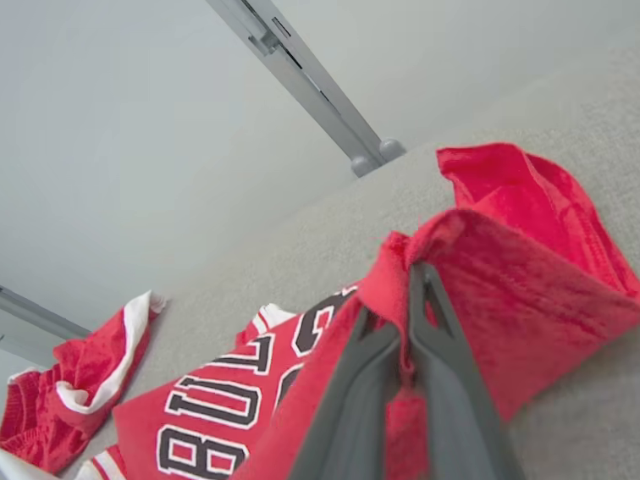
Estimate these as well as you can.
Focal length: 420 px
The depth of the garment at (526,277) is 0.14m.
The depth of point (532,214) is 0.21m.
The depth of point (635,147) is 0.22m.
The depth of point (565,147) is 0.26m.
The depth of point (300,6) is 0.63m.
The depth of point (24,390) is 0.54m.
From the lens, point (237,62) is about 0.71m away.
